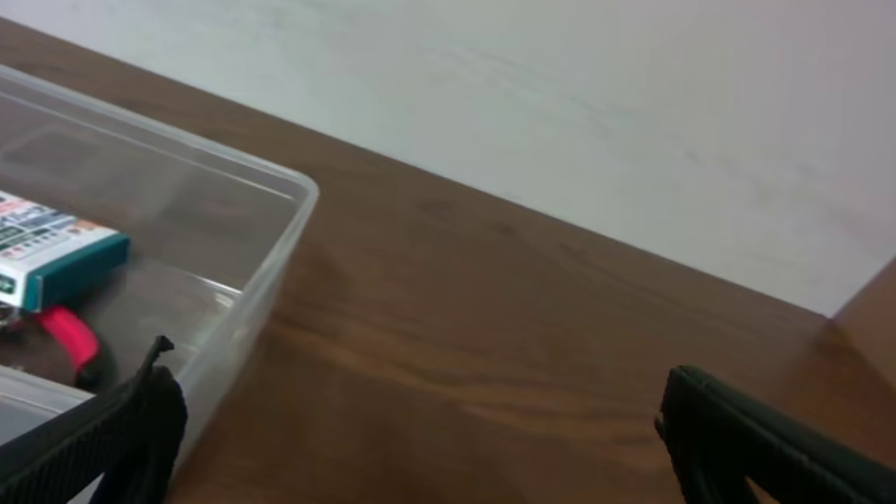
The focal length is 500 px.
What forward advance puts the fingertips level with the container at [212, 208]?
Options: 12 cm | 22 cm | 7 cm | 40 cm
22 cm

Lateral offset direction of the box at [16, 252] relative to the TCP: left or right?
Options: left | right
left

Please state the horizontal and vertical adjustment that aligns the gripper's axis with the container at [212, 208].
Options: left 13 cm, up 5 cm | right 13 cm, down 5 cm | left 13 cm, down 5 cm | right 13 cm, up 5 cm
left 13 cm, down 5 cm

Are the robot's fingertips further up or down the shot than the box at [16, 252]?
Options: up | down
down

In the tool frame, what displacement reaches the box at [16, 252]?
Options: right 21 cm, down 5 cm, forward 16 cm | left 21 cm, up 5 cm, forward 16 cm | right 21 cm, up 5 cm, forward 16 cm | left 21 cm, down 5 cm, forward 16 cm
left 21 cm, down 5 cm, forward 16 cm

